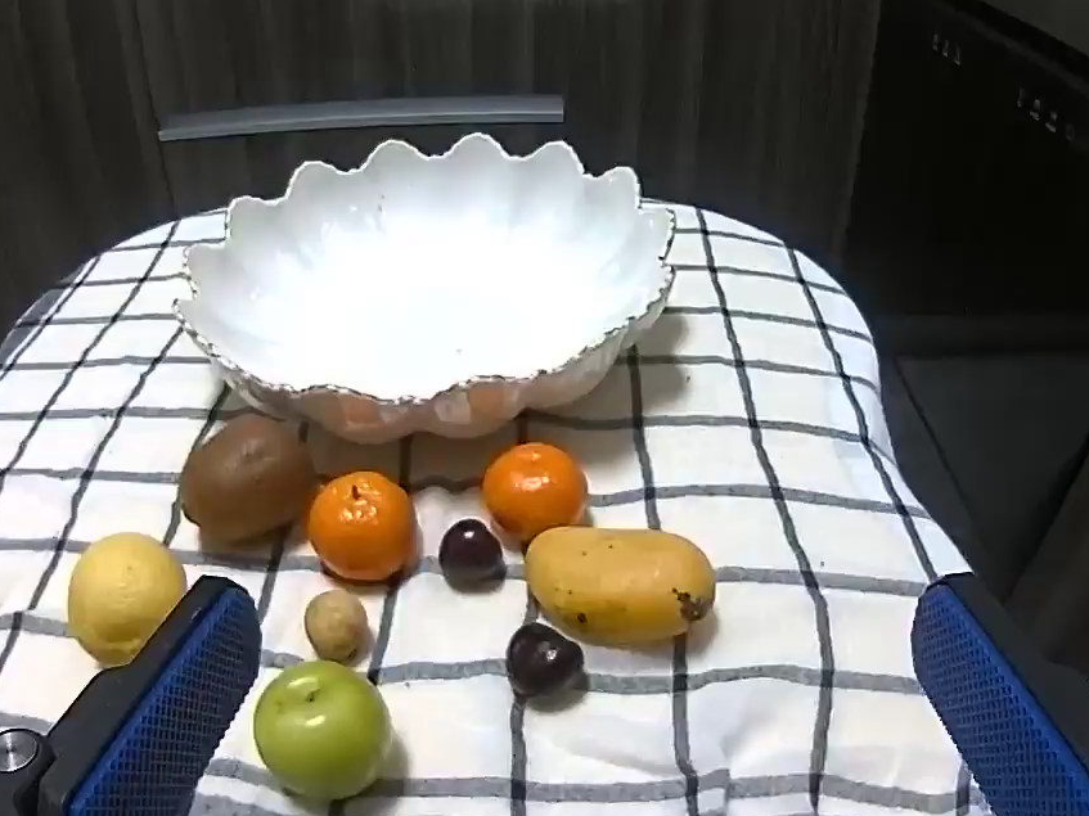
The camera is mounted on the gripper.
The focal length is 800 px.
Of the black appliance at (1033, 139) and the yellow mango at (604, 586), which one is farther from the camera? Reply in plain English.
The black appliance is the more distant one.

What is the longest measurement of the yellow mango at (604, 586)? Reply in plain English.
I'd say 7.2 cm.

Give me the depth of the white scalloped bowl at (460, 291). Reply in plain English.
Around 50.8 cm.

